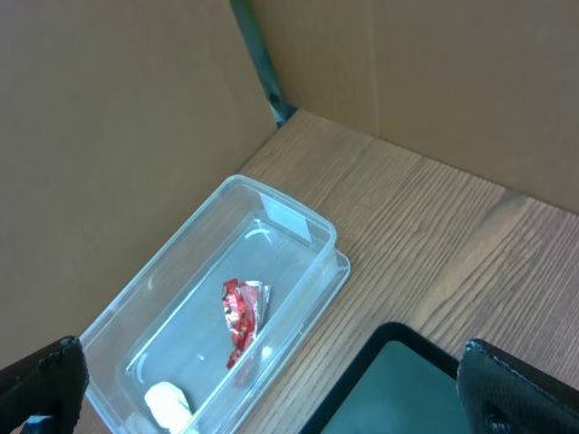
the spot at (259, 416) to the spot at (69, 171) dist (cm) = 37.5
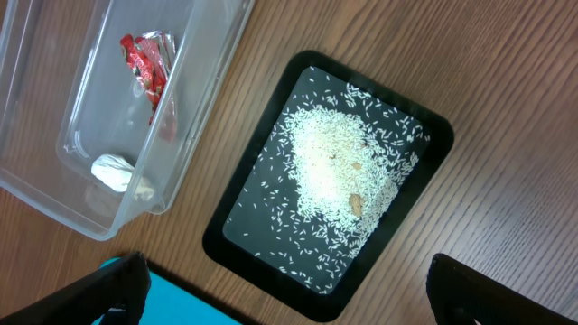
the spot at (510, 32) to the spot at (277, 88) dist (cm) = 25.1
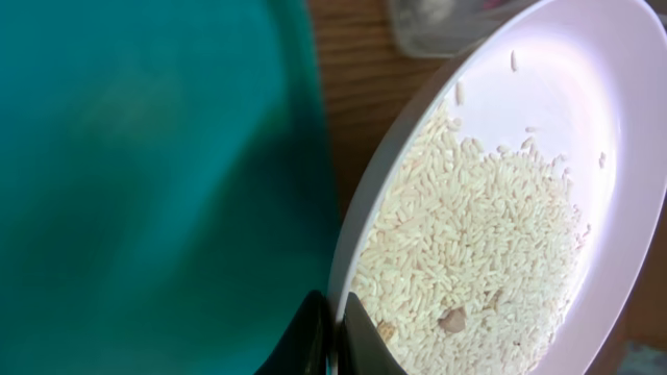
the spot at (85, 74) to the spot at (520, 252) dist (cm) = 19.8
